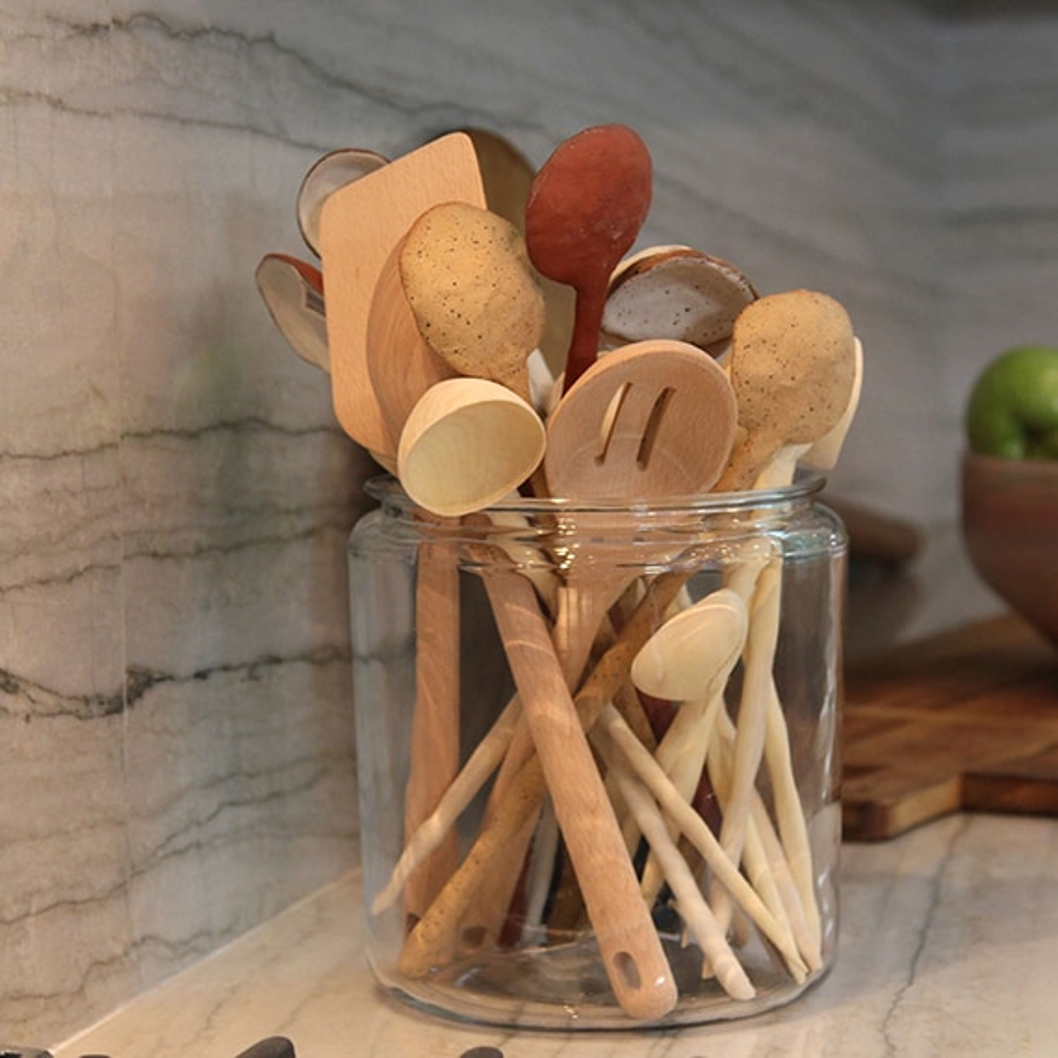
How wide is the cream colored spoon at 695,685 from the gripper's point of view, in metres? Roughly 0.035 m
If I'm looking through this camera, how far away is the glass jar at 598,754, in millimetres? Roughly 1087 mm
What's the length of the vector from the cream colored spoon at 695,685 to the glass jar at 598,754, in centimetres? Roughly 6.1 cm
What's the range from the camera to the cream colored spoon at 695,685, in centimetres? Roughly 104.9 cm
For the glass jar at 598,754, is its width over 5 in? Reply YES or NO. YES
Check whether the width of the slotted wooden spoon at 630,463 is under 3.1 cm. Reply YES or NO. NO
